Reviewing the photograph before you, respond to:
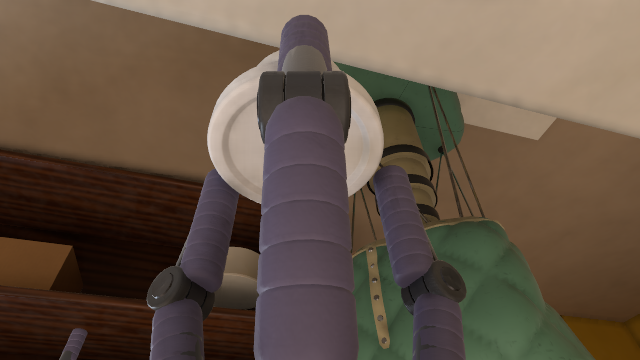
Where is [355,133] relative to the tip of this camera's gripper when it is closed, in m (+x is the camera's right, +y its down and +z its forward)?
(0.017, -0.007, -0.005)

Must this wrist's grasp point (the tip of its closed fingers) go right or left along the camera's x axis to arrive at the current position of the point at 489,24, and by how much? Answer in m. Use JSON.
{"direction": "right", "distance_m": 0.182}

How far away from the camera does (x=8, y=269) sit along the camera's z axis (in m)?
1.18

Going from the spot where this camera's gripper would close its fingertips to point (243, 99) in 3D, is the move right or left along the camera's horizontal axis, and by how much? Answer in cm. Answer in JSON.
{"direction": "left", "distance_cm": 1.9}

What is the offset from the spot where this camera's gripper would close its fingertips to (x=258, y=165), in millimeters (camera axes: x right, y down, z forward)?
(-17, 3, 4)

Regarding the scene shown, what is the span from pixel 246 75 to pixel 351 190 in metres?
0.06

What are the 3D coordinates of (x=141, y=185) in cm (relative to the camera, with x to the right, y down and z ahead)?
(-71.6, 2.2, 152.2)

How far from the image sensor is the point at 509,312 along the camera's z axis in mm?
499

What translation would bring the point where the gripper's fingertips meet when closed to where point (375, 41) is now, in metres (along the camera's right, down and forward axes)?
(0.064, -0.140, 0.272)

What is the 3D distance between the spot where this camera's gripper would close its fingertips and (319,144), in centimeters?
7.4

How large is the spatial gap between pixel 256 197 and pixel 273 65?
0.172 ft

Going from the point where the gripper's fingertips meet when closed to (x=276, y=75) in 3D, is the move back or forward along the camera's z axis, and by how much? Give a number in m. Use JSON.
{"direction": "back", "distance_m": 0.065}

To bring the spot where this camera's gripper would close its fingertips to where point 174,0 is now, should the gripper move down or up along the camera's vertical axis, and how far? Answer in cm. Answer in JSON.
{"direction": "up", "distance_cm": 16.7}

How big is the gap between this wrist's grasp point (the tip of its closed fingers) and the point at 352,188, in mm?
23

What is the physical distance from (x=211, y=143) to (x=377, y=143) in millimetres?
56

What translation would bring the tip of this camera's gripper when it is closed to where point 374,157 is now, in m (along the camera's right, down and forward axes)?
(0.024, 0.000, 0.000)

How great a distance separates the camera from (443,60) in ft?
1.39

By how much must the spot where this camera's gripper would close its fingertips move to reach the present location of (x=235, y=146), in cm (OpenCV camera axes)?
(-2.4, -0.3, -0.3)

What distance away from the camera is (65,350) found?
36.1 centimetres

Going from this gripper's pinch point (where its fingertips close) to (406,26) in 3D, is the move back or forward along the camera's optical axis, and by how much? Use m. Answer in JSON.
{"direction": "forward", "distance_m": 0.262}
